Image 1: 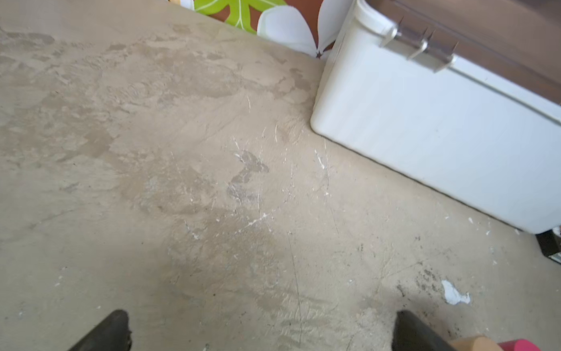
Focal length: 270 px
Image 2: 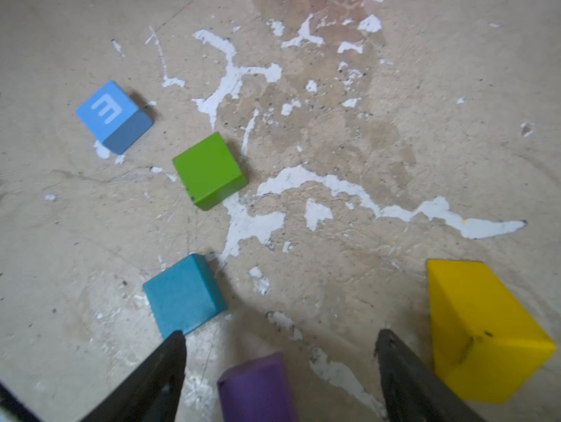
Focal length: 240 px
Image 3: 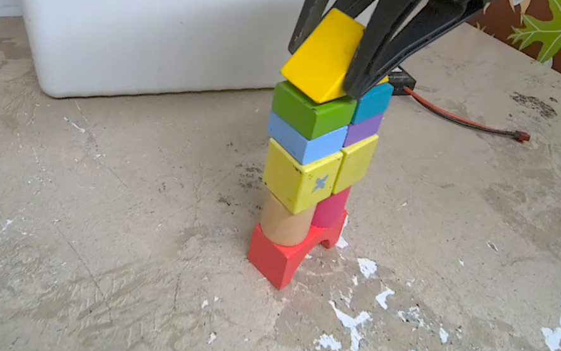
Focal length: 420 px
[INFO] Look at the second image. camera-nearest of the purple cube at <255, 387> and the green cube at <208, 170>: purple cube
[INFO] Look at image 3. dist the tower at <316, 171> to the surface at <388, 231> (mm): 129
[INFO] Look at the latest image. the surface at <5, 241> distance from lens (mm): 255
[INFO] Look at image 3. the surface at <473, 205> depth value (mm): 366
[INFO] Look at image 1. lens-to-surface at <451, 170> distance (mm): 311
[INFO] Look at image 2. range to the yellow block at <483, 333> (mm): 90
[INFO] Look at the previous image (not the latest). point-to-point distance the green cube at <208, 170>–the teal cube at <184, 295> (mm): 60
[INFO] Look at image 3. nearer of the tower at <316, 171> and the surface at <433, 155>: tower at <316, 171>
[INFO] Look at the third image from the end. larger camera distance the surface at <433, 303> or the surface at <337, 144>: surface at <337, 144>
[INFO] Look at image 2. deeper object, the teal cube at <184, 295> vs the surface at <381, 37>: surface at <381, 37>
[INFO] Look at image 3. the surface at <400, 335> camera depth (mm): 261
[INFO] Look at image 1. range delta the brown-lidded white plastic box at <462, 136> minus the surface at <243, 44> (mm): -116
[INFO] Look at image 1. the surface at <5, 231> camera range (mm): 166
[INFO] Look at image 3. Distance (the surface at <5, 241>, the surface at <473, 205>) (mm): 347
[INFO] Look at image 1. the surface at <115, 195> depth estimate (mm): 206
